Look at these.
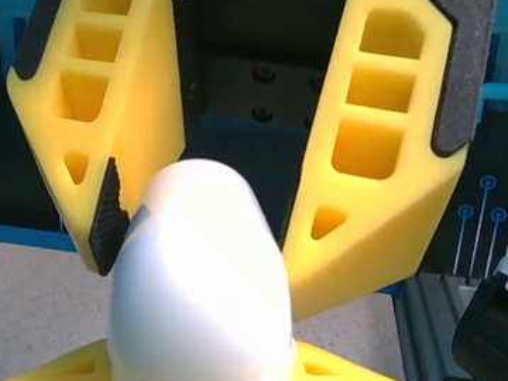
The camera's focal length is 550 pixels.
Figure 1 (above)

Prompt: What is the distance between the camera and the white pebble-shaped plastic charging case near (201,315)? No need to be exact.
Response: 5 cm

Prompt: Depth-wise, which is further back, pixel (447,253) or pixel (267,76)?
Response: Pixel (447,253)

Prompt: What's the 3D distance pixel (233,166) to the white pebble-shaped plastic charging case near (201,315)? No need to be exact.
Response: 66 cm

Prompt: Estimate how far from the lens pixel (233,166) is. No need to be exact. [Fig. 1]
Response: 72 cm

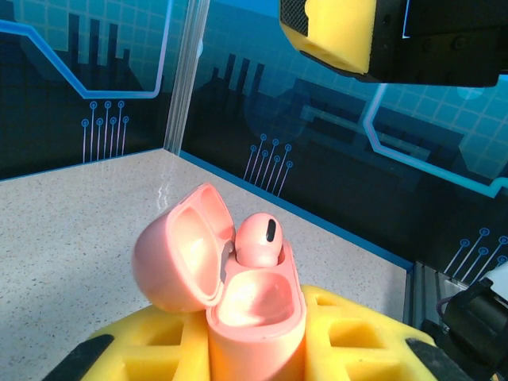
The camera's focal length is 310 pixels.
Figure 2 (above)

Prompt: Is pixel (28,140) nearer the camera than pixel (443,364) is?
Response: No

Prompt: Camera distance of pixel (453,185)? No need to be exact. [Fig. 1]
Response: 9 cm

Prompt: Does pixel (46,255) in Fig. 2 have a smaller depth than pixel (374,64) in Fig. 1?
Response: No

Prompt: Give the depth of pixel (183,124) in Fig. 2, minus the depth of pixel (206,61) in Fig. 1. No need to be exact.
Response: 76 cm

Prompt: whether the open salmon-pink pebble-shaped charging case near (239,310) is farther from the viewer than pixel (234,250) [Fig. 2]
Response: No

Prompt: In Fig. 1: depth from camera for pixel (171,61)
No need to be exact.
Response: 12 cm

